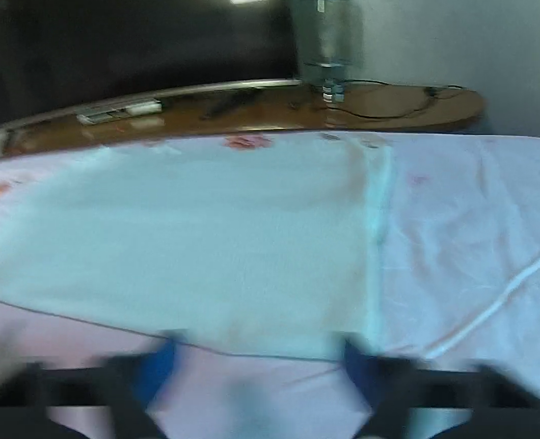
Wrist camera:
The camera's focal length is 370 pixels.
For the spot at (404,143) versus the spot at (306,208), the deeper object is the spot at (404,143).
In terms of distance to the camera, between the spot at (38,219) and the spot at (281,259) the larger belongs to the spot at (38,219).
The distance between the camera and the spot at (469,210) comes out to 28.7 cm.
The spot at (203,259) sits 26.2 cm from the camera.
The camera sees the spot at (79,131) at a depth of 99.4 cm.
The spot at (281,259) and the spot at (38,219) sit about 26.6 cm from each other.
